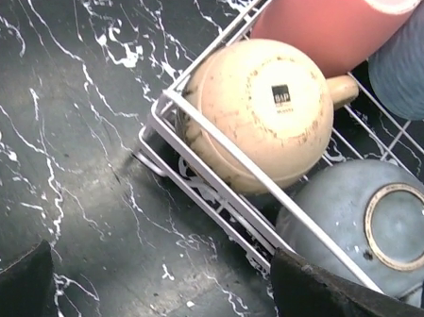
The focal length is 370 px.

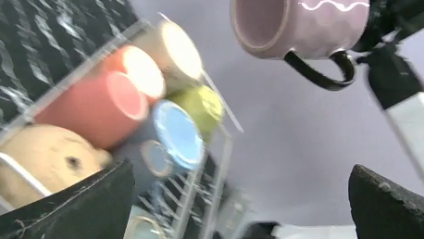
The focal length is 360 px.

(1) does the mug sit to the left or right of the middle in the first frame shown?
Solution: right
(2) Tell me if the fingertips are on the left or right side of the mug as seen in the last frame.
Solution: left
